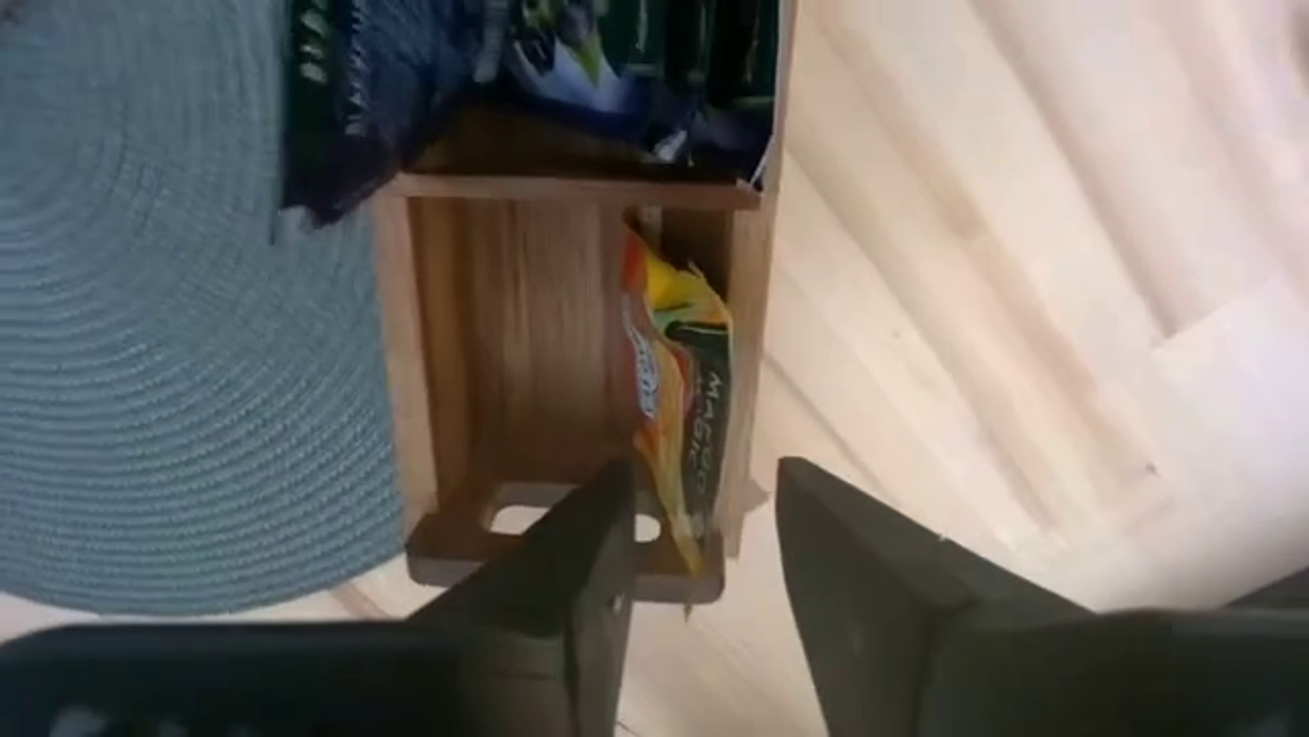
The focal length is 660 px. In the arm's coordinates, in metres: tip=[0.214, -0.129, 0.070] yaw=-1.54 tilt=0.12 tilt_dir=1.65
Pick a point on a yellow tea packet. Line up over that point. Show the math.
Yellow tea packet: pixel (675, 389)
Where the gripper would land: (716, 427)
Gap right in the picture ≈ -0.009 m
Gap up in the picture ≈ 0.007 m
Picture right, in the arm's axes = (cos(yaw), sin(yaw)) = (cos(-1.54), sin(-1.54)) = (0.031, -1.000)
Picture up, in the arm's axes = (-sin(yaw), cos(yaw)) = (1.000, 0.031)
Move = gap right · picture right + gap up · picture up = -0.009 · (0.031, -1.000) + 0.007 · (1.000, 0.031) = (0.007, 0.009) m
Goal = tip + move = (0.214, -0.129) + (0.007, 0.009) = (0.221, -0.120) m
Distance to move = √(0.007² + 0.009²) = 0.011 m
Lined up to begin with (within 0.02 m)? 0.011 < 0.02, so yes
